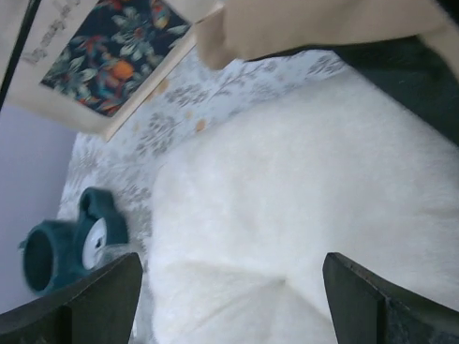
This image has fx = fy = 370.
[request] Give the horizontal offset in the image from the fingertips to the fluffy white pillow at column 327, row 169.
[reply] 7.3 cm to the right
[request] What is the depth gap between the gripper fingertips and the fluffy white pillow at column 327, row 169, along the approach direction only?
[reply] 12.5 cm
